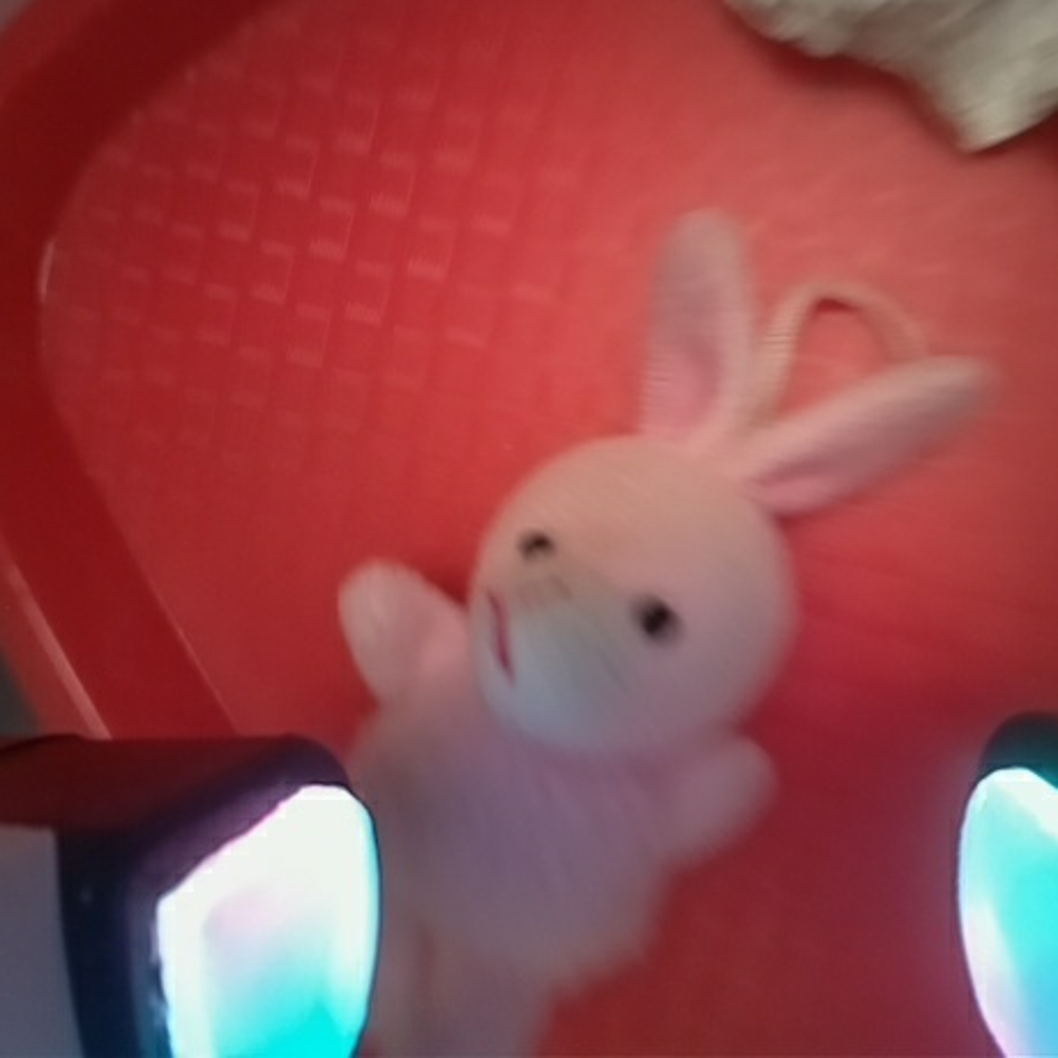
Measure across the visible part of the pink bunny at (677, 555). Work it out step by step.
Real size ≈ 9.9 cm
Opposite edges: (383, 891), (894, 309)
Apparent size = √((894 − 383)² + (891 − 309)²) = 774 px
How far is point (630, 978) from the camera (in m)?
0.12
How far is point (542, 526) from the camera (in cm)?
8.5
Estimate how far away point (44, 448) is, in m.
0.12
